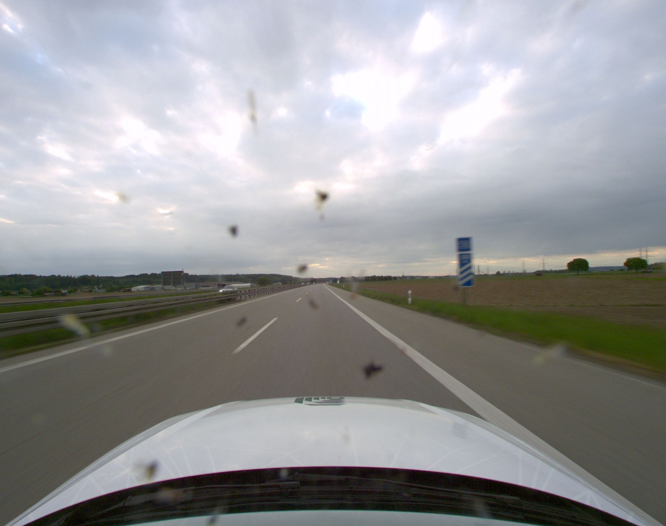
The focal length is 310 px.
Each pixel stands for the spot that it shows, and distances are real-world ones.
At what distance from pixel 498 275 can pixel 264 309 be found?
12035 millimetres

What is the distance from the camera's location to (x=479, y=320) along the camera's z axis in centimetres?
1042

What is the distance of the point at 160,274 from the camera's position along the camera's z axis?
169ft

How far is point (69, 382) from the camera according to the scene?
446 cm

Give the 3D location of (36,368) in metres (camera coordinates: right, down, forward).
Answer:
(-5.39, 1.89, 5.14)

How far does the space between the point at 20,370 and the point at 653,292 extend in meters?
60.0

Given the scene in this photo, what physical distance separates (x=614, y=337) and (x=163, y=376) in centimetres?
837

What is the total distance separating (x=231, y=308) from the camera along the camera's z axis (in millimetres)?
18182

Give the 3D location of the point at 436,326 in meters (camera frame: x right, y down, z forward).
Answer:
(3.42, 2.11, 10.30)

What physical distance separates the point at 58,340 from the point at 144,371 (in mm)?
5205

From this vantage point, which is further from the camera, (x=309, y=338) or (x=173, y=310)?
(x=173, y=310)

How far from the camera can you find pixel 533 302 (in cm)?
3773

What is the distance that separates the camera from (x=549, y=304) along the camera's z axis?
35848 millimetres

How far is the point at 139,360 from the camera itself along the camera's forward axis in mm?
5795

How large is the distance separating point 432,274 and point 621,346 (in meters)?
8.45

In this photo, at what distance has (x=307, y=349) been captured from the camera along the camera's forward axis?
6.90m

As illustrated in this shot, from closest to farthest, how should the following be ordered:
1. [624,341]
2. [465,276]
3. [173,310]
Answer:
[624,341] → [465,276] → [173,310]

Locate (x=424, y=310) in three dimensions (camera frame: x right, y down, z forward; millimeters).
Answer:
(4485, 2382, 15369)

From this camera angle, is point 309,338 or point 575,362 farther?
point 309,338

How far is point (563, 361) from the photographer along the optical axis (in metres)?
5.87

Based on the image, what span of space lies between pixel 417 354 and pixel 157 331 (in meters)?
8.04

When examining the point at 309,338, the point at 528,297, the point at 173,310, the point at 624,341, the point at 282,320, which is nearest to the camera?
the point at 624,341

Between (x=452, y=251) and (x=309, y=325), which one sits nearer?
(x=309, y=325)
